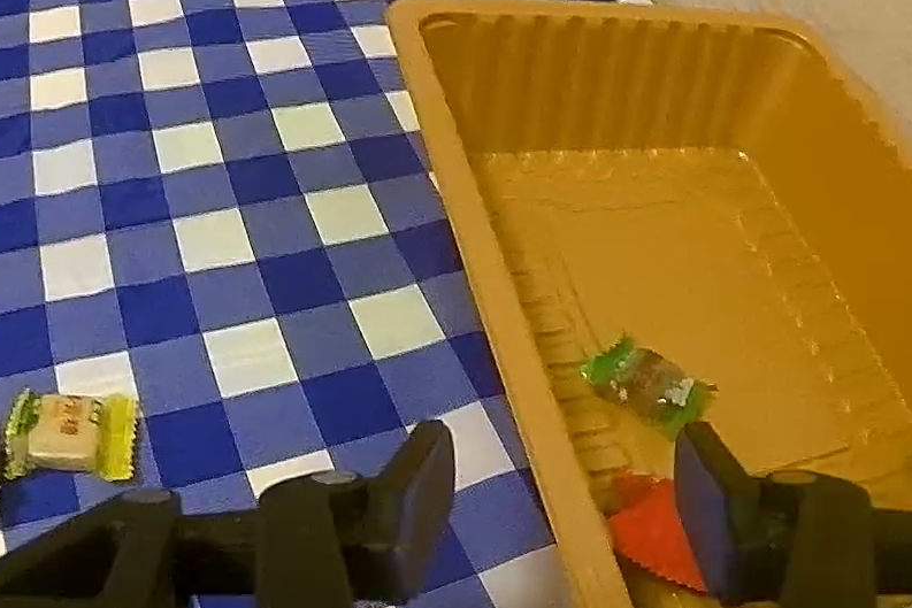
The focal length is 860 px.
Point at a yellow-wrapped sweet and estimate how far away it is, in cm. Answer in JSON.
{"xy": [68, 429], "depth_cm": 22.7}
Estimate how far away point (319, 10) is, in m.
0.429
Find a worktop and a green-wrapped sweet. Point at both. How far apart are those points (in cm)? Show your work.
Worktop: pixel (155, 102), depth ≈ 35.1 cm
Green-wrapped sweet: pixel (643, 382), depth ≈ 29.3 cm
Difference in the image plane ≈ 23.7 cm
Depth difference = 35.1 - 29.3 = 5.8 cm
Straight-line distance = √(difference in the image plane² + depth difference²) = √(23.7² + 5.8²) = 24.4 cm
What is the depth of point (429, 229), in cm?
34.2
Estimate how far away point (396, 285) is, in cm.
31.7
